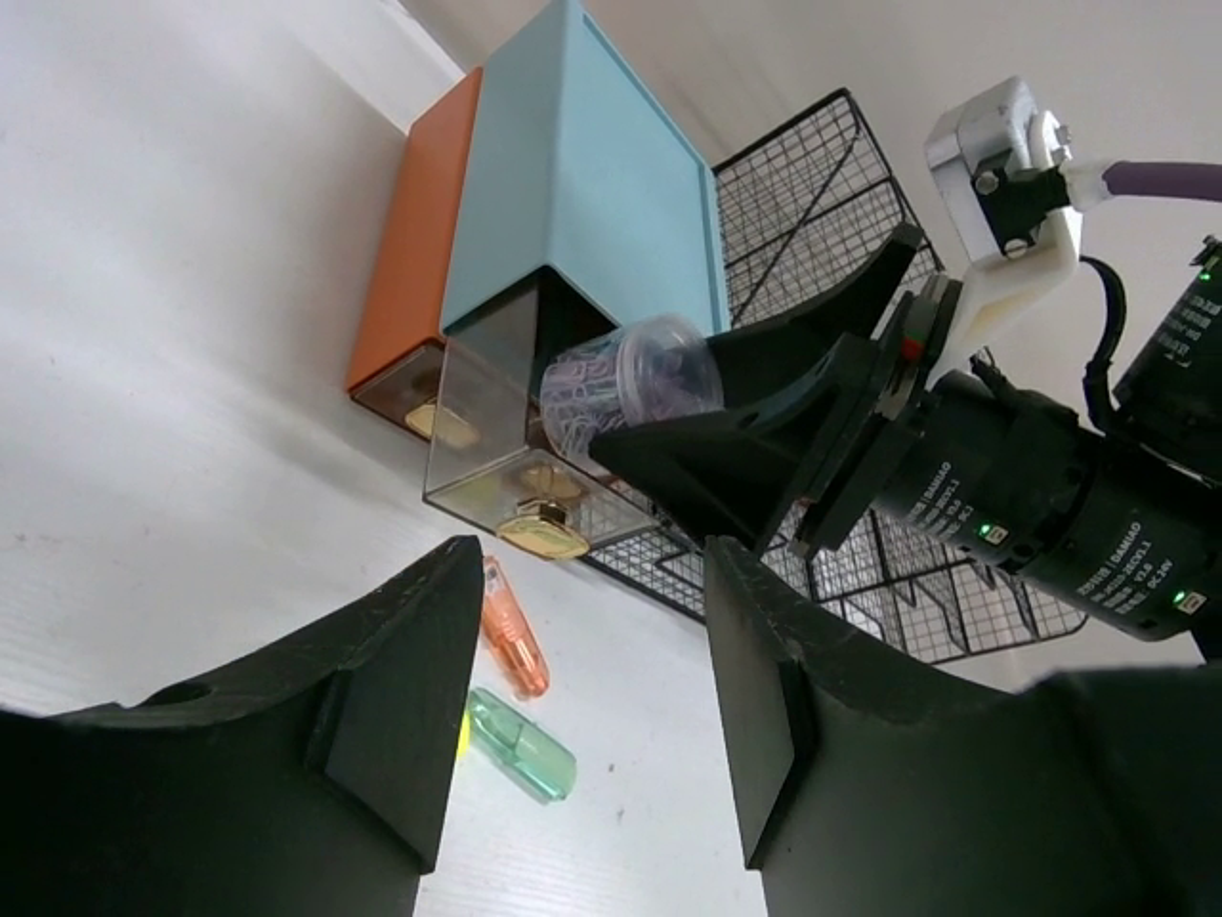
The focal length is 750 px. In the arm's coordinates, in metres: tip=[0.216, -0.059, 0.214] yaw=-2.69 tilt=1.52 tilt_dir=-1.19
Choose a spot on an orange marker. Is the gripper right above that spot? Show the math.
Orange marker: at (503, 621)
Where the gripper would land: (122, 729)
Gap right in the picture ≈ 0.164 m
Gap up in the picture ≈ 0.091 m
Picture right, in the arm's axes = (cos(yaw), sin(yaw)) = (cos(-2.69), sin(-2.69)) = (-0.900, -0.436)
Picture up, in the arm's axes = (-sin(yaw), cos(yaw)) = (0.436, -0.900)
Move = gap right · picture right + gap up · picture up = 0.164 · (-0.900, -0.436) + 0.091 · (0.436, -0.900) = (-0.108, -0.153) m
Goal = tip + move = (0.216, -0.059) + (-0.108, -0.153) = (0.108, -0.212) m
Distance to move = √((-0.108)² + (-0.153)²) = 0.187 m
Lined up (within 0.02 m)? 0.187 ≥ 0.02, so no
